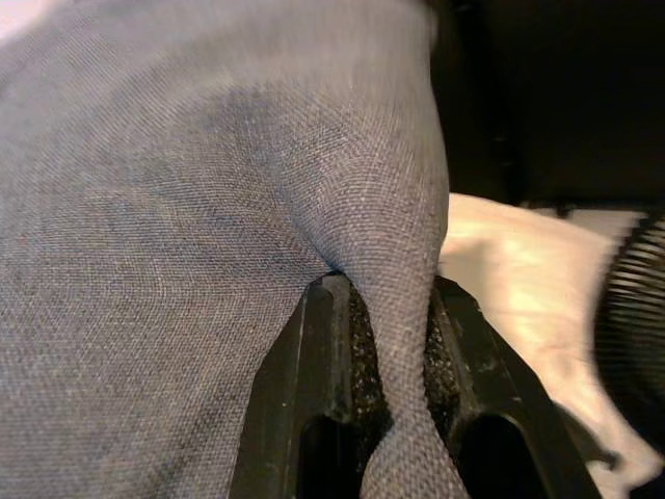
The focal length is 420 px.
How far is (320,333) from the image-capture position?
0.07 meters

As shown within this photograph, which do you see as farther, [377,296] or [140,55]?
[140,55]

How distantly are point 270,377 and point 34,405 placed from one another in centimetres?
4.8

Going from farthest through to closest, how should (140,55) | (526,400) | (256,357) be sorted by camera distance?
(140,55) > (256,357) > (526,400)

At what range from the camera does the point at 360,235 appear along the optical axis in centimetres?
8.2

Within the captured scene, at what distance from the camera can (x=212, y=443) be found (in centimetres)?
7.9

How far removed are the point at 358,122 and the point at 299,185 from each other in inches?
0.79

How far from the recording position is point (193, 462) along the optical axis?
0.08m

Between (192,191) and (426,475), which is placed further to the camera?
(192,191)

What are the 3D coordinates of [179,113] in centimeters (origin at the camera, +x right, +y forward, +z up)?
(-4.3, 11.9, 3.7)

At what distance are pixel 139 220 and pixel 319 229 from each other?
0.05 m

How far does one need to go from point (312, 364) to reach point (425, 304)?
22mm

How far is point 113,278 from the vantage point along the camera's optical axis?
9.8 centimetres

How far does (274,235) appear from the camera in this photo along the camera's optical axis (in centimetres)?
10.5

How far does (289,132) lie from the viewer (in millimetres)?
105

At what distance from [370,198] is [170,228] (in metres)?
0.05

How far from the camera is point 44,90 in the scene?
0.15m

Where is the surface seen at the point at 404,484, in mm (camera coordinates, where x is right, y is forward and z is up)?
(11, 60, -35)

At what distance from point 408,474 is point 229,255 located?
0.209 feet

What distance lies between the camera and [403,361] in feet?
0.22

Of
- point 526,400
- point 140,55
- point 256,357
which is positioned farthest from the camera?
point 140,55

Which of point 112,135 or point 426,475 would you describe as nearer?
point 426,475

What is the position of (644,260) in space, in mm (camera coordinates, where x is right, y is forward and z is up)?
(270, 361, -14)
